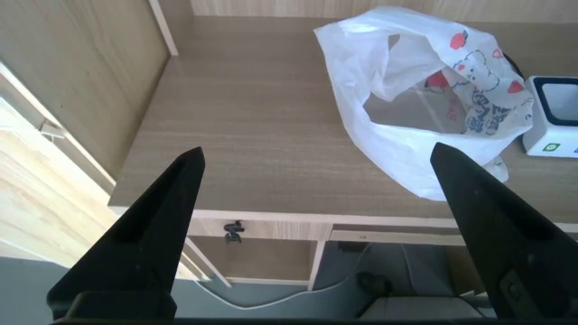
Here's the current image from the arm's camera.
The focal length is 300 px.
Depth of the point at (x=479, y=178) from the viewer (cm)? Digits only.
9.6
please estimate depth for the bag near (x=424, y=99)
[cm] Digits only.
50.3
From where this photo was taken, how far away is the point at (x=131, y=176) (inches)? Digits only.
16.6
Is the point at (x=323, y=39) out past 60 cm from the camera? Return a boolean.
false
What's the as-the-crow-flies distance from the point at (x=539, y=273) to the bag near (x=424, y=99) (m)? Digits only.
0.488
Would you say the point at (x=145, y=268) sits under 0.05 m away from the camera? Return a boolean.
false
